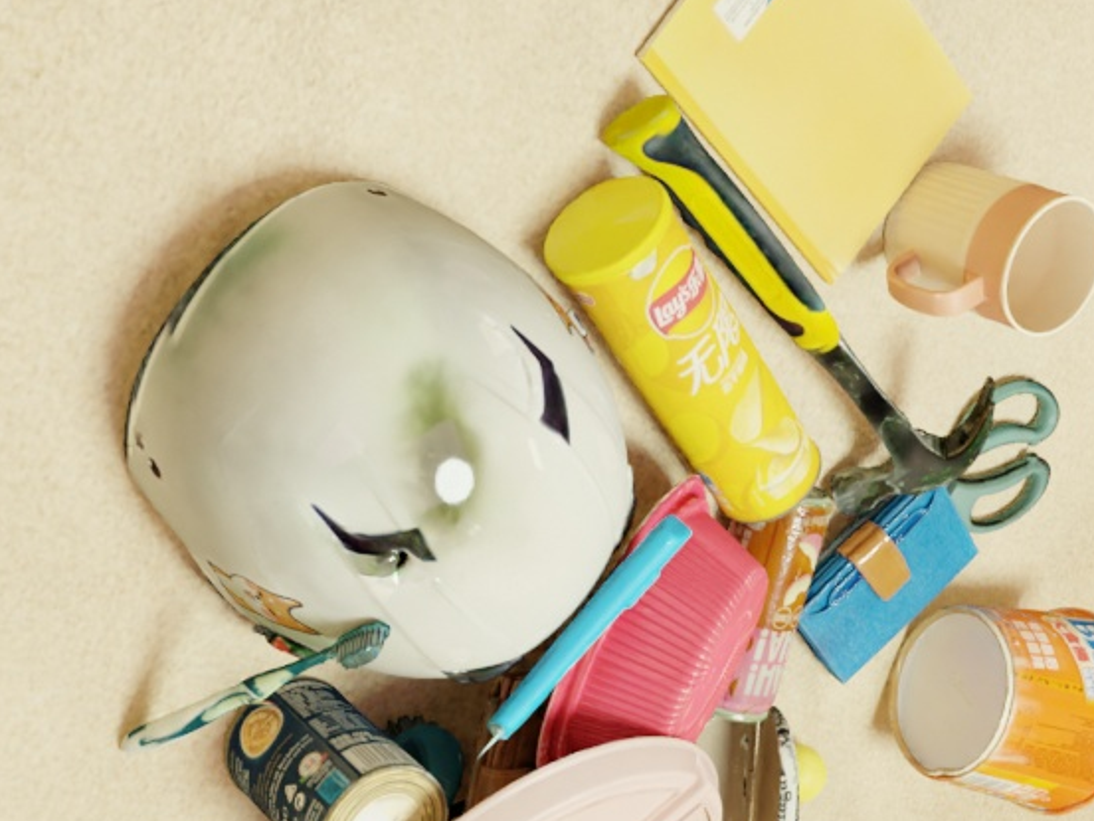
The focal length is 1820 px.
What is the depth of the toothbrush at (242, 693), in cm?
87.1
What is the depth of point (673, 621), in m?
0.985
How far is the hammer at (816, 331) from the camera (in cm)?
103.1
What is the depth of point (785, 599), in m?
1.091
